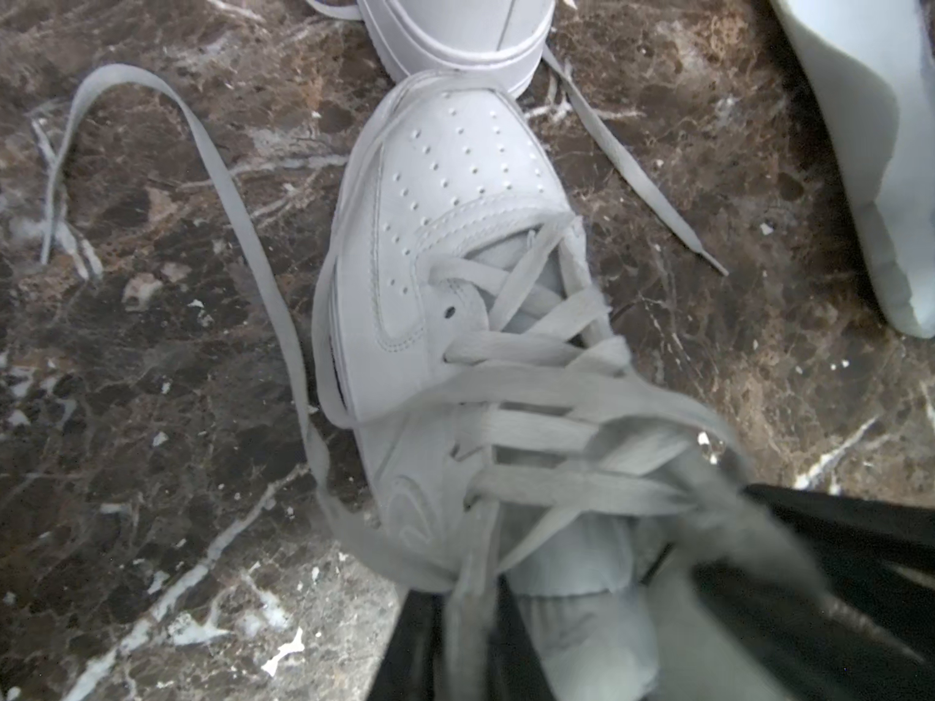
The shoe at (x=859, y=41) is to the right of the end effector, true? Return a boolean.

True

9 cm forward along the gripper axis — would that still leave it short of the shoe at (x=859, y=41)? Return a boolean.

True

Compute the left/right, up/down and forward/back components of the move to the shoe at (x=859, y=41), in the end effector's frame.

21.6 cm right, 12.8 cm up, 20.1 cm forward

